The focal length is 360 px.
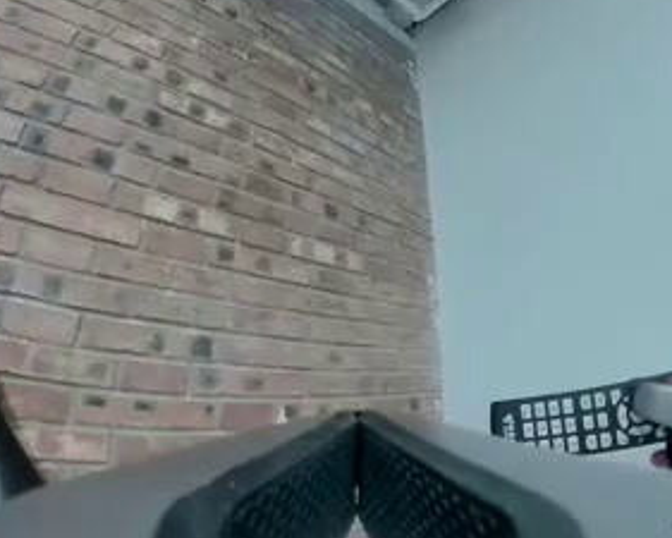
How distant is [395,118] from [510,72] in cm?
43.1

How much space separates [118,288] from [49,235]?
0.143 metres

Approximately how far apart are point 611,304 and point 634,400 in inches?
25.91

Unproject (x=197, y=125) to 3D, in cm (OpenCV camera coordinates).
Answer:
(-29.9, -30.2, 70.7)

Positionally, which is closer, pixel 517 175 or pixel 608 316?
pixel 608 316

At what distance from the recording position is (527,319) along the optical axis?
2.864 ft

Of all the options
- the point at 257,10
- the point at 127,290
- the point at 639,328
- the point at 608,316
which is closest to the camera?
the point at 127,290

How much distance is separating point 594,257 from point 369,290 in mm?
570

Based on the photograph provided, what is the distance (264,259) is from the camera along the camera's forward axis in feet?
2.458

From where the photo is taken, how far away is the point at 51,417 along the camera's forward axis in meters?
0.455

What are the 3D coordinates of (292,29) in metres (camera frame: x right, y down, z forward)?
(-0.139, -0.732, 0.965)

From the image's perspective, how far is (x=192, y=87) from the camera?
713mm

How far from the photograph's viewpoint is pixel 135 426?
53.1 cm

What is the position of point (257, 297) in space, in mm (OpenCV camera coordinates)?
(-159, 59, 722)

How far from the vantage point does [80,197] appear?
53.9 cm

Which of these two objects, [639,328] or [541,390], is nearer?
[639,328]

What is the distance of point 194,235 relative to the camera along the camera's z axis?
663mm

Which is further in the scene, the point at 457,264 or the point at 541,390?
the point at 457,264

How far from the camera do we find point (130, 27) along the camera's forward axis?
0.635m

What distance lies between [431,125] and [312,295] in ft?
2.841

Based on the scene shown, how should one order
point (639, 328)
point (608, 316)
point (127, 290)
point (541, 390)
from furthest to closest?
1. point (541, 390)
2. point (608, 316)
3. point (639, 328)
4. point (127, 290)

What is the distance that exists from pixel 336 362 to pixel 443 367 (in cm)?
40.1

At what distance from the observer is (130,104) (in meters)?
0.619
